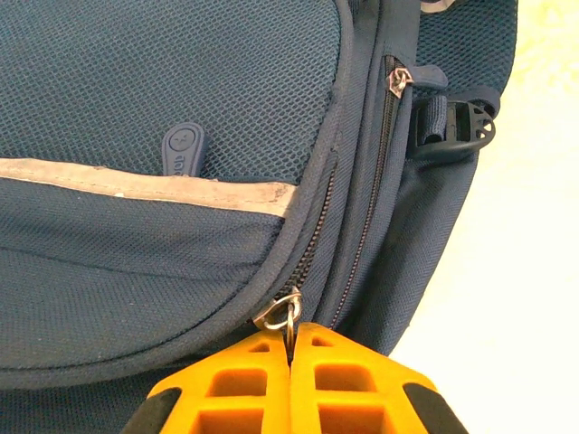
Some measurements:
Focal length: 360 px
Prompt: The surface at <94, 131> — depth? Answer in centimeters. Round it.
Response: ~12 cm.

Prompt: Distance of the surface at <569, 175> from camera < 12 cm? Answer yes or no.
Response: No.

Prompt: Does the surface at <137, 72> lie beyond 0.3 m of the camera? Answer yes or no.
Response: No.

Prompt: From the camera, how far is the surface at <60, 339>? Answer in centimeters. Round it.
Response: ~10 cm.

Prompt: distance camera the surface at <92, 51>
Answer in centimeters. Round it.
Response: ~13 cm.

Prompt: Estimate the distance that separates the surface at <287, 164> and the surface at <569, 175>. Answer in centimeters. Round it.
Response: ~21 cm.

